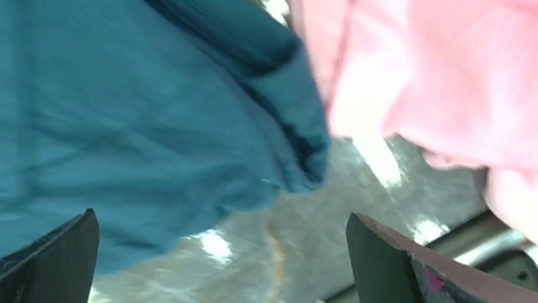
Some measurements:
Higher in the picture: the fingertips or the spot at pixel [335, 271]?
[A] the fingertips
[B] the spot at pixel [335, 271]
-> [A]
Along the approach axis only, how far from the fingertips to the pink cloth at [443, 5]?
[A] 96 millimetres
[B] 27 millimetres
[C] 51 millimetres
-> [A]
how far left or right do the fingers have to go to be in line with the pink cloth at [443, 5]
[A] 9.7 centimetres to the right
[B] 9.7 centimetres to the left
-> [A]
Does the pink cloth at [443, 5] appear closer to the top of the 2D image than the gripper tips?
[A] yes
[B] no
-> [A]
